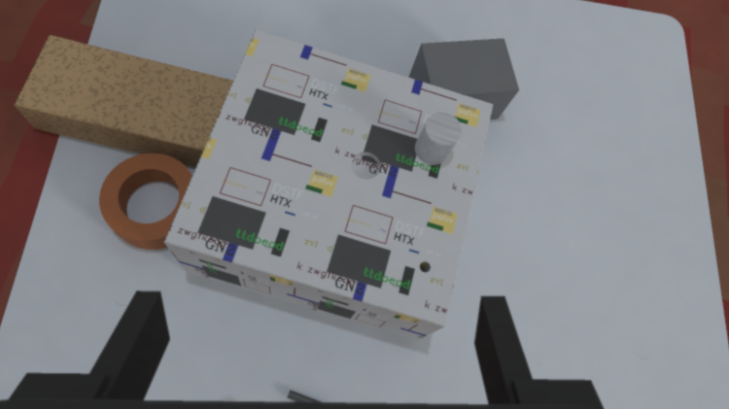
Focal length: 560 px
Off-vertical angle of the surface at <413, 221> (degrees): 90°
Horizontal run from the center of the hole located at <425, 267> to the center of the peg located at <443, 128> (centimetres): 6.3 centimeters
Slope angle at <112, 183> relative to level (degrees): 0°
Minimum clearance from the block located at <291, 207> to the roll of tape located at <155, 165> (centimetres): 0.4 centimeters
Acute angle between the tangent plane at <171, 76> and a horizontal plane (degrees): 0°
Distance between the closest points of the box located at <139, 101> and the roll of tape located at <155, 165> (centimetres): 0.4 centimeters
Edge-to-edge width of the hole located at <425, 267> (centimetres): 0.5 centimeters
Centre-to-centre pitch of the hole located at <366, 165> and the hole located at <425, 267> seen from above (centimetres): 5.9 centimeters
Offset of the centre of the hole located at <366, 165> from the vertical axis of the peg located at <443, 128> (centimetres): 3.7 centimeters
